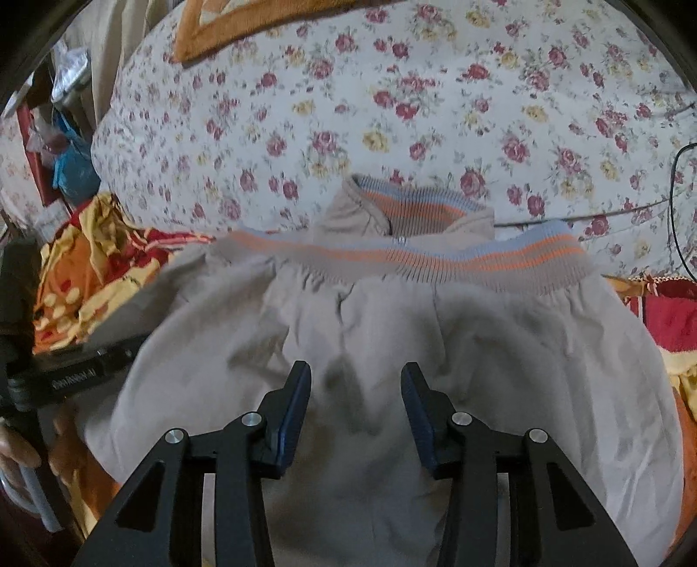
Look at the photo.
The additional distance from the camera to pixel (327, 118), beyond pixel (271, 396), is 0.130 m.
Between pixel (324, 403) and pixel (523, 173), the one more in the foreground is pixel (324, 403).
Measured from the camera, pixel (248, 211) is 0.275 m away.
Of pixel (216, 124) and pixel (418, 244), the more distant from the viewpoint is pixel (216, 124).
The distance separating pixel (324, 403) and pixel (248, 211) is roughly 0.231 m.
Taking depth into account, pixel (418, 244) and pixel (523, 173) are 0.116 m apart.
